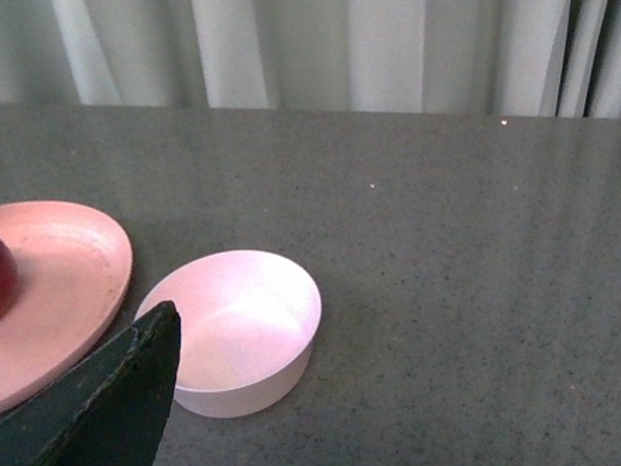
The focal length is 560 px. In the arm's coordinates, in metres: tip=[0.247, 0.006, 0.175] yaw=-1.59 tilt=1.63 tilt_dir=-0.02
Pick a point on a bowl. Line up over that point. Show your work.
Bowl: at (247, 305)
Going straight down, the gripper lands: below the picture
Offset right in the picture ≈ -0.104 m
Offset up in the picture ≈ 0.267 m
Picture right, in the arm's axes = (cos(yaw), sin(yaw)) = (cos(-1.59), sin(-1.59)) = (-0.019, -1.000)
Picture up, in the arm's axes = (-sin(yaw), cos(yaw)) = (1.000, -0.019)
Move = offset right × picture right + offset up × picture up = -0.104 × (-0.019, -1.000) + 0.267 × (1.000, -0.019) = (0.269, 0.099) m
Target = tip + move = (0.247, 0.006) + (0.269, 0.099) = (0.516, 0.105) m
Length of the move = √(0.269² + 0.099²) = 0.287 m
Lined up to begin with (within 0.02 m)? 0.287 ≥ 0.02, so no
